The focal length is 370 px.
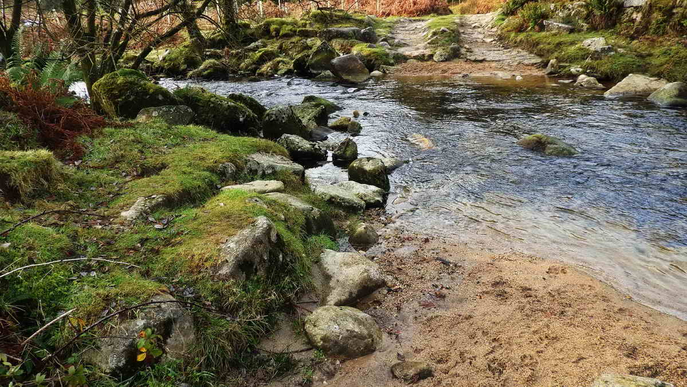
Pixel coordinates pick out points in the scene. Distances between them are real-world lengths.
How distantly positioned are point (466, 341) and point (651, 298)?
2.78m

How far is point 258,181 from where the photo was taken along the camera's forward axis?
7.09 m

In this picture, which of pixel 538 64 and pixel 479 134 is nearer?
pixel 479 134

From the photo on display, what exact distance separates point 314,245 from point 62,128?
5.42 meters

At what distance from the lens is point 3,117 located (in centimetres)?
632

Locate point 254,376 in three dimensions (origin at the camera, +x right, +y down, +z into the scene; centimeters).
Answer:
(-90, 184, 372)

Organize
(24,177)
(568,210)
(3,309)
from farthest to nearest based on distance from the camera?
(568,210) > (24,177) > (3,309)

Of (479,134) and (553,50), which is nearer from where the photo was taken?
(479,134)

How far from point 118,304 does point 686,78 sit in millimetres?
21119

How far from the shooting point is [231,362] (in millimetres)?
3744

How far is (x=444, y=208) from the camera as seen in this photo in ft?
25.9

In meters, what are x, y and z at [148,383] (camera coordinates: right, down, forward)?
(-1.68, 1.63, 3.18)

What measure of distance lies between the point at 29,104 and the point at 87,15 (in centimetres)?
191

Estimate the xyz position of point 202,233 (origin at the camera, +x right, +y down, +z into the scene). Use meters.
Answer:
(-1.82, 0.52, 4.77)

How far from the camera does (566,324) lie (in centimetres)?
446

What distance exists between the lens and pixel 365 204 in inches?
316

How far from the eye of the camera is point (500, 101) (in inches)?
643

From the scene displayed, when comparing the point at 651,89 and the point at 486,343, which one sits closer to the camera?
the point at 486,343

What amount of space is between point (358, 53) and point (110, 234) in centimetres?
2464

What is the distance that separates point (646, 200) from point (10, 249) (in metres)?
10.3

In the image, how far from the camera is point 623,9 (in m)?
20.8

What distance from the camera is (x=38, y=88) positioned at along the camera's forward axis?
24.1 ft

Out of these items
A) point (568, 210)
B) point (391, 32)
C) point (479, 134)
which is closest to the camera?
point (568, 210)
